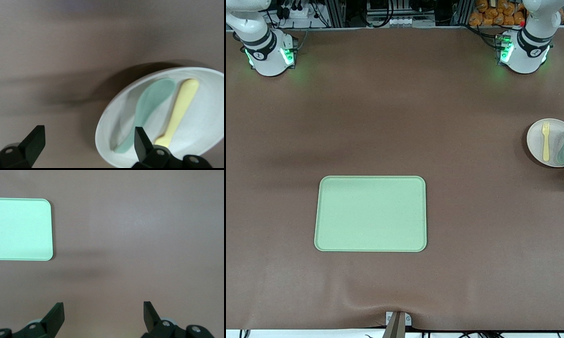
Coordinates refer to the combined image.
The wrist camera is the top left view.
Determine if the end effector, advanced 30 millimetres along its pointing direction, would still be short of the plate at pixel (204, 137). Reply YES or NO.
YES

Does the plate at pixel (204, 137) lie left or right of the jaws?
right

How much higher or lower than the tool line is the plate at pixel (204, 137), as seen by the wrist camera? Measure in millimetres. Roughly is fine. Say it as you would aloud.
down by forty-three millimetres

